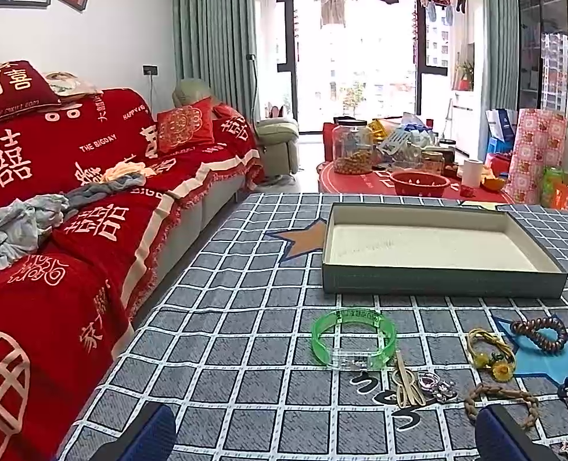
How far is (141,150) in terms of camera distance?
2.067 m

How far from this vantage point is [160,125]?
2318 mm

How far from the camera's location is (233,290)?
1.341ft

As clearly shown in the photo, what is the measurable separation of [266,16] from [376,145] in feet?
10.669

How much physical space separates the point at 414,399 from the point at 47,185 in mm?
1599

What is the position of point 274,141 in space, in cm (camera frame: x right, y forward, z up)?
(-7.7, 267.4, 67.6)

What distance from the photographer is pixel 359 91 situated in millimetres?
4593

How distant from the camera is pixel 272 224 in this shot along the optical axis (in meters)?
0.586

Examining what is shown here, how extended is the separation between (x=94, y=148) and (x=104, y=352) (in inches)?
49.87

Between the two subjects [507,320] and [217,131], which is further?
[217,131]

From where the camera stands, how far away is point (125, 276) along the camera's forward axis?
98.8cm

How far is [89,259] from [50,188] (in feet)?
2.313

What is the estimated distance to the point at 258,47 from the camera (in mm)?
3388

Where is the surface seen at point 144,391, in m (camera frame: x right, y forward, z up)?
(-0.121, 0.263, -0.129)

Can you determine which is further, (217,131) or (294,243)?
(217,131)

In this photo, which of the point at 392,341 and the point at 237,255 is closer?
the point at 392,341

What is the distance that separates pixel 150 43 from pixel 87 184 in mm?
2113

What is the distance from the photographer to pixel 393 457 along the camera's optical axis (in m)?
0.187

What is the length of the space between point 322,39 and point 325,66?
1.279ft

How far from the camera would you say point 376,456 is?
19.0cm

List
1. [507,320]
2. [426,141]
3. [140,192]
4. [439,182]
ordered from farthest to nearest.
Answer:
[426,141]
[140,192]
[439,182]
[507,320]

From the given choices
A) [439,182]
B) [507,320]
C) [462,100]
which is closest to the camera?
[507,320]

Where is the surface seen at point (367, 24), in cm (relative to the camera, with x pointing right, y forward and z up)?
(98.5, 411.5, 279.9)
